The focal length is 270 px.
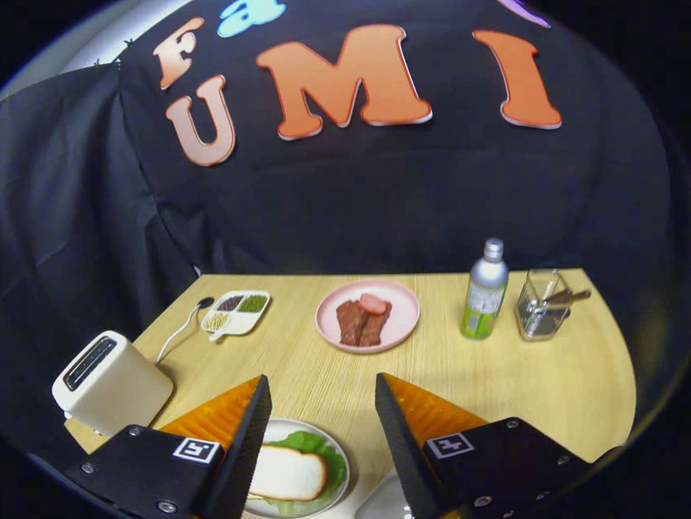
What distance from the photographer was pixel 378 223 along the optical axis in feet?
2.180

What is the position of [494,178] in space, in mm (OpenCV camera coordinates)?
(328, -205, 494)

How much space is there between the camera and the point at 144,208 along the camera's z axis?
33.29 inches

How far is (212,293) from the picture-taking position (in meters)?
0.722

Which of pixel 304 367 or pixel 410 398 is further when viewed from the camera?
pixel 304 367

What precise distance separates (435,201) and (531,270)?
0.914 ft

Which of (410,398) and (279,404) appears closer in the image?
(410,398)

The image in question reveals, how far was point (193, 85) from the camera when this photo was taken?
1.805 ft

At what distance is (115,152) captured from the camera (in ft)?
2.297

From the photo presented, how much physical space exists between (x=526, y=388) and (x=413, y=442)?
1.187 ft

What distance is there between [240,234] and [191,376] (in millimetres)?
594

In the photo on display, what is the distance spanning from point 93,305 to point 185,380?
67.8 cm

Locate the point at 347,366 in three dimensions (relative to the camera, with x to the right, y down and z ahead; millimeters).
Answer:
(6, 204, 415)

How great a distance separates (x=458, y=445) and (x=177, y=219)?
3.819 feet

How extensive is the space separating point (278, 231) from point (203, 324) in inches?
15.55

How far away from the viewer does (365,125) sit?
0.523m

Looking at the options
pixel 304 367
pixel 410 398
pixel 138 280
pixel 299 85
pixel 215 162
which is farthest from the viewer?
pixel 138 280

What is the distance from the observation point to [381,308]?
0.500 m

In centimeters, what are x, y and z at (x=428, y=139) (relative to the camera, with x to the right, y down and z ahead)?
(18.2, -29.2, 49.8)

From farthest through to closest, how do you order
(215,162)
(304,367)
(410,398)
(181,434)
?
(215,162)
(304,367)
(410,398)
(181,434)

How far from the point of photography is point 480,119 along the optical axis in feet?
1.413

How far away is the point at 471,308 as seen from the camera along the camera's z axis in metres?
0.381

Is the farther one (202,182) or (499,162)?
(202,182)
